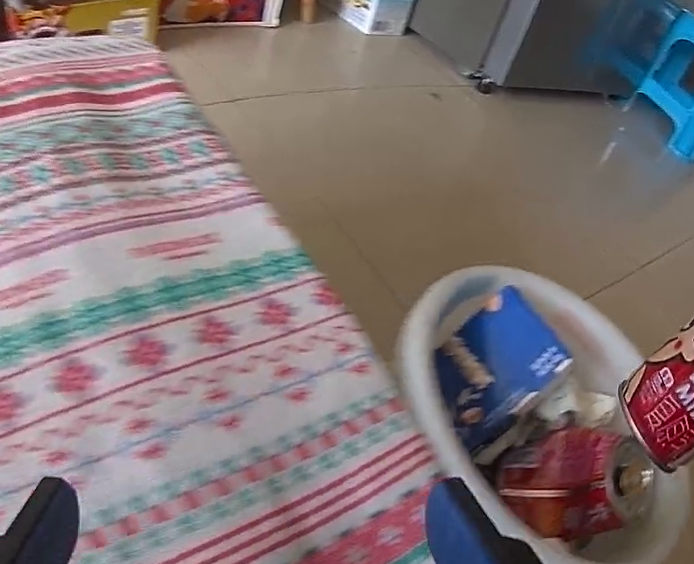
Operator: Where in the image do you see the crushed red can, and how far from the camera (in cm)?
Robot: (563, 488), 26 centimetres
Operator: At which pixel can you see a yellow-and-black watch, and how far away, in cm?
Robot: No yellow-and-black watch in view, so I can't say.
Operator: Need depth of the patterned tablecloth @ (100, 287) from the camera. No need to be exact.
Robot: Its depth is about 19 centimetres.
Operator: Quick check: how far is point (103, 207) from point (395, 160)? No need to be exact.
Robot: About 74 centimetres.
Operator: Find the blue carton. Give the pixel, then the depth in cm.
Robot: (502, 357), 28 centimetres
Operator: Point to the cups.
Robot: I can't see the cups here.
